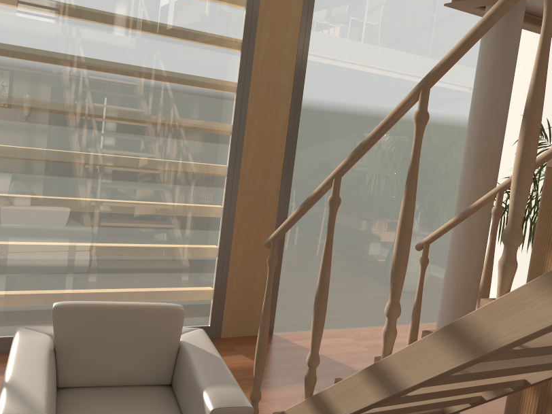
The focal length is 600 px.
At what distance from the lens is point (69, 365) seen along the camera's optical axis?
8.55ft

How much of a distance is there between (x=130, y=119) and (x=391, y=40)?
7.52 ft

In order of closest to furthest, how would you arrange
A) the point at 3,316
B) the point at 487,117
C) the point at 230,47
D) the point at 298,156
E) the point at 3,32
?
the point at 487,117
the point at 3,32
the point at 3,316
the point at 230,47
the point at 298,156

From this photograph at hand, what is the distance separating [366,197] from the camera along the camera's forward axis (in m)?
5.10

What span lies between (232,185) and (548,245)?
7.53ft

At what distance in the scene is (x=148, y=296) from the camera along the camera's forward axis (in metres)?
4.29

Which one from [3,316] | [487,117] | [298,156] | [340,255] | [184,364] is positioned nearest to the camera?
[184,364]

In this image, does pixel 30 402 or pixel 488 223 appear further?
pixel 488 223

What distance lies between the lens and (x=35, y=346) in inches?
101

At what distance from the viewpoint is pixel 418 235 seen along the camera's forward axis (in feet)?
17.9

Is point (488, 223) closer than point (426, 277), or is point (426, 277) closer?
point (488, 223)

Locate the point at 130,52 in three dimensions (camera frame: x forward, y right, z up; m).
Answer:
(3.95, -0.96, 1.02)

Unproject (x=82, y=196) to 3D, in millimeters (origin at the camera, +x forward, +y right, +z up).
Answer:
(3954, -1265, 67)

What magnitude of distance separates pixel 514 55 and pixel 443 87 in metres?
2.17

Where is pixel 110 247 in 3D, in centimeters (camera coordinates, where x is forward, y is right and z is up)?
(410, -112, -28)

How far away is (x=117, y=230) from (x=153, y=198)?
0.32 metres

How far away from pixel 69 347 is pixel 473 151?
2253 millimetres

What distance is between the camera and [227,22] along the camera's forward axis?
424 cm

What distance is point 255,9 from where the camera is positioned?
4321 mm

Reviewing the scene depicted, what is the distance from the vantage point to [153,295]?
4306 millimetres

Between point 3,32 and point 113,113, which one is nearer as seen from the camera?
point 3,32

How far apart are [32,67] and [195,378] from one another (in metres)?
2.29

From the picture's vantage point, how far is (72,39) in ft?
12.4
